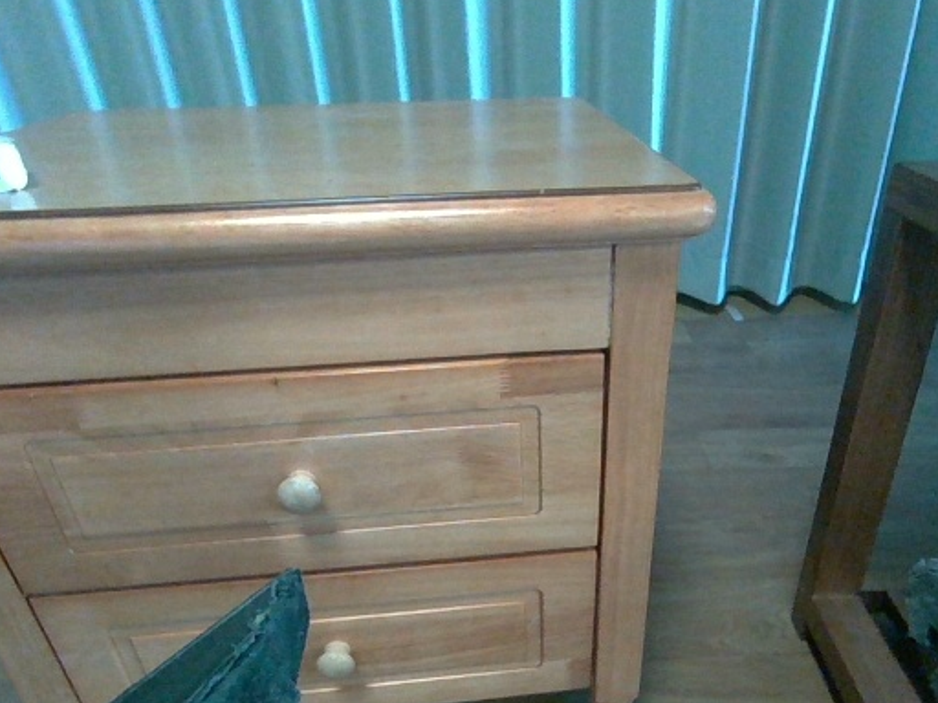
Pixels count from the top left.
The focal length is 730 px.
[request] Euclidean distance, fingertips → the drawer located at (118, 484)?
[reply] 16.1 inches
[request] Can you see if the round knob located at (334, 663) is left of the fingertips?
[reply] Yes
[request] How far should I advance the hand so its fingertips are level with the round knob located at (334, 663)?
[reply] 10.8 inches
